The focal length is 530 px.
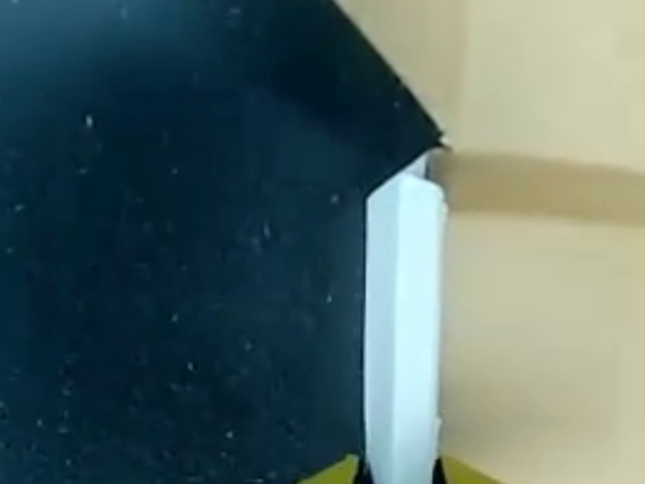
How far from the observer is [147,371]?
10.4 cm

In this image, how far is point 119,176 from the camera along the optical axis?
0.103 meters

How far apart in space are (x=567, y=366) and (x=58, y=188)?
12.7cm

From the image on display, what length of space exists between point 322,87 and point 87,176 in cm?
5.3

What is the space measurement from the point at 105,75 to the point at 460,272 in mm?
92

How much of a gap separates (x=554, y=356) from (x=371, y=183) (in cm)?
6.2

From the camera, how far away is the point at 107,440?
0.336 feet

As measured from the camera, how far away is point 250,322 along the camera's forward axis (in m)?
0.106

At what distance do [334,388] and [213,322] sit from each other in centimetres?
2.9

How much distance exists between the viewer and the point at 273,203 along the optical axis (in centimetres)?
10.7

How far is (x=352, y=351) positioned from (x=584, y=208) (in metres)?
0.061

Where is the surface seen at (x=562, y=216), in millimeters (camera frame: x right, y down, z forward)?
(56, -7, 113)

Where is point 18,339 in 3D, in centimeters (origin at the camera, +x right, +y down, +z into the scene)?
(-6.9, 2.0, 10.1)

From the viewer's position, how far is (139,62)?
0.104 metres

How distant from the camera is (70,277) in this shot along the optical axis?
0.102 meters

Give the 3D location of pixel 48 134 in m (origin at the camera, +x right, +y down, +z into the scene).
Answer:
(-0.061, -0.024, 0.102)

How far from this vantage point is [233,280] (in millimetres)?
106

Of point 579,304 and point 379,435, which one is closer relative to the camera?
point 379,435

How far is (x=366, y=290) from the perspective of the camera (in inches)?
4.13

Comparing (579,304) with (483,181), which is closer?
(483,181)
